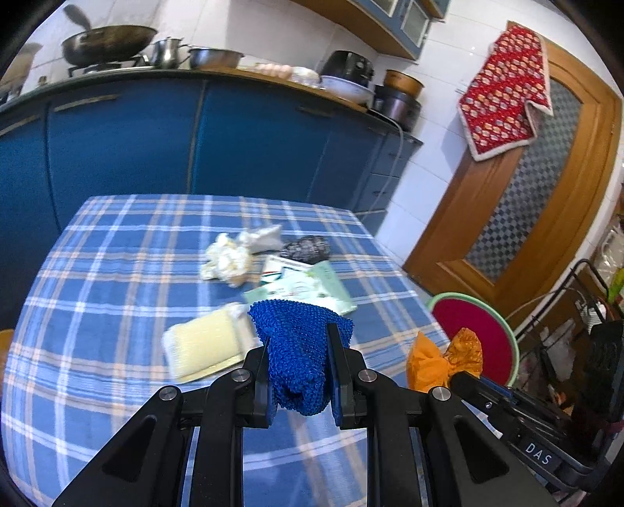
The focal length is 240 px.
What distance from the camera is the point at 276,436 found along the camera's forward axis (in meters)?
0.16

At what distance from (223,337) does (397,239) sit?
1503 mm

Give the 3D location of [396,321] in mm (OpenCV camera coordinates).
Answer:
(119, 73, 298)

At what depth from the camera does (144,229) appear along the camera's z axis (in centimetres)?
29.4

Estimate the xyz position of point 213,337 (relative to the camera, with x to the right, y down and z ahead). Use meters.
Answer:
(-0.081, 0.061, 0.191)

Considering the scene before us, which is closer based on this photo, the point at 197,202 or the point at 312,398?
the point at 312,398

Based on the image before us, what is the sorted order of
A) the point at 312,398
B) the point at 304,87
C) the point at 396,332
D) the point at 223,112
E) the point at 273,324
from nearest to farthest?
the point at 312,398 < the point at 273,324 < the point at 396,332 < the point at 223,112 < the point at 304,87

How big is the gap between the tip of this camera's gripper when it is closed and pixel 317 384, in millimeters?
49

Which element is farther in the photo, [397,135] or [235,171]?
[397,135]

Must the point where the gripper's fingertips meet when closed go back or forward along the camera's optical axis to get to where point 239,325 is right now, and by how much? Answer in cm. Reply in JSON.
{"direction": "forward", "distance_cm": 7.3}

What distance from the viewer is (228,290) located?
0.861 ft

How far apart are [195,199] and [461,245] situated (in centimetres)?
132.0

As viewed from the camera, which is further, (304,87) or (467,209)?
(467,209)

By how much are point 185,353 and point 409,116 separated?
1.36 meters

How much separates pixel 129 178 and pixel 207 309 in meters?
0.45

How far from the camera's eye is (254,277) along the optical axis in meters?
0.29

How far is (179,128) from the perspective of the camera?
435 mm

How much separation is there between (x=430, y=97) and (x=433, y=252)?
0.96 m

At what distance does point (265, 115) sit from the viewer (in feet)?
1.84

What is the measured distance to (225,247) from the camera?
25.2 centimetres

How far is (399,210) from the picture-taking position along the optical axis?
1.44 meters

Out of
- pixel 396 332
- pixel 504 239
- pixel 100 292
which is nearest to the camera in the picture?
pixel 100 292

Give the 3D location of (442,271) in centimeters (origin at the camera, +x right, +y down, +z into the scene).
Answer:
(80.9, 2.9, 127.5)

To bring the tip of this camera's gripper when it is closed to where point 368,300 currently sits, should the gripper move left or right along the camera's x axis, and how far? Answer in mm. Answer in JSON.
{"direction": "right", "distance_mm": 84}

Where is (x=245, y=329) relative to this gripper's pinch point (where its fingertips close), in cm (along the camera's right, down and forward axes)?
(-5.4, 2.1, 7.3)

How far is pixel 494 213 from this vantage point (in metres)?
0.98

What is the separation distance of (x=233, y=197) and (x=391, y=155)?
3.277ft
